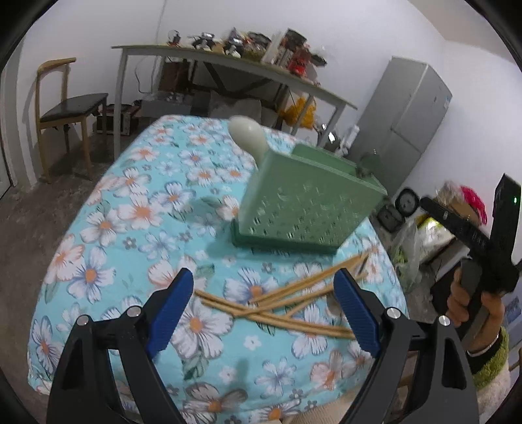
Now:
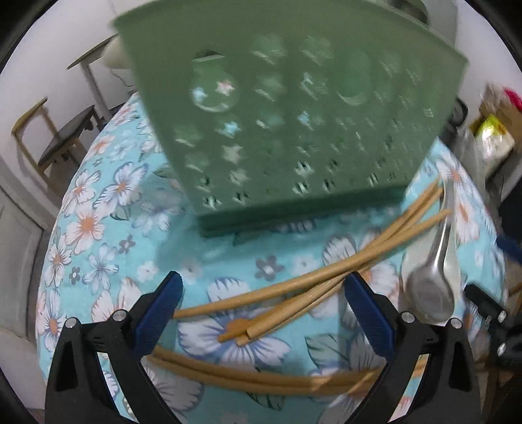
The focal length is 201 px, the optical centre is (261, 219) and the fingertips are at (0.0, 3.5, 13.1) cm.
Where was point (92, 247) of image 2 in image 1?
[149, 229]
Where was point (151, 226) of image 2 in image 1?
[204, 231]
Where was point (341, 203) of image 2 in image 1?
[302, 247]
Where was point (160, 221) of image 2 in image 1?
[210, 230]
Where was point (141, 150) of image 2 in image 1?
[186, 177]
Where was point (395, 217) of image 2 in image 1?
[330, 262]
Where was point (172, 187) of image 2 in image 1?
[215, 213]
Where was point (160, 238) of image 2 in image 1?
[210, 240]
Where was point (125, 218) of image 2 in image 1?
[181, 220]
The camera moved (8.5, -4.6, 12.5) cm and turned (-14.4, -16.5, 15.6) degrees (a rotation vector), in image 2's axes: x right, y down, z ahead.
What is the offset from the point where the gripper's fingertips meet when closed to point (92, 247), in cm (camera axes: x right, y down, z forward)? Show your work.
Same point in image 1: (149, 229)
Lens distortion: too large to triangulate
Depth by eye ~ 13.6 cm
Right of the camera ~ -15.6 cm
Down from the camera ~ 2.5 cm
Offset = (right, down, depth) - fingertips = (-15.6, 2.5, 13.6) - (0.0, 3.5, 13.1) = (-15.6, -1.0, 0.5) cm
Between the fingers? no
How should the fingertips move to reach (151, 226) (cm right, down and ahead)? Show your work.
Same point in image 1: (204, 231)
Lens distortion: too large to triangulate
Depth by eye ~ 14.4 cm
Right of the camera ~ -8.8 cm
Down from the camera ~ 0.5 cm
Offset = (right, down, depth) - fingertips = (-8.8, 0.5, 14.4) - (0.0, 3.5, 13.1) = (-8.8, -3.0, 1.3) cm
Between the fingers? no
